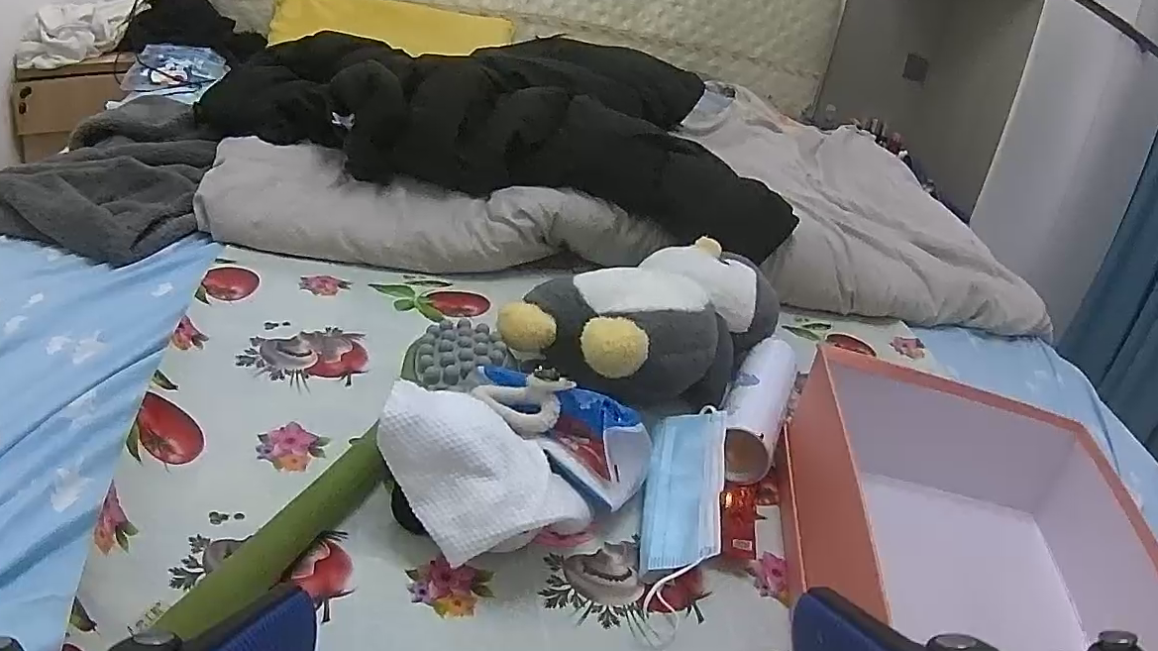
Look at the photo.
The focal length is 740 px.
Width across the blue face mask, please. (in cm) Answer in a sentence.
The estimated width of the blue face mask is 6.0 cm.
From where the camera stands, is the blue face mask or the orange box closer? Answer in a sentence.
Weighing the blue face mask against the orange box for camera distance, the nearer is the blue face mask.
